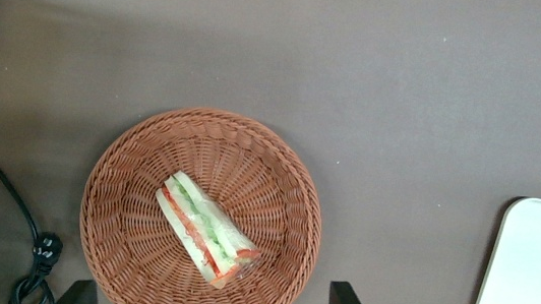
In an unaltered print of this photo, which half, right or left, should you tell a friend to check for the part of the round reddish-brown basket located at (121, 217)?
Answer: Left.
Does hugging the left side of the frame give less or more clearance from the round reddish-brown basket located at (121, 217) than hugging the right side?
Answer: Less.
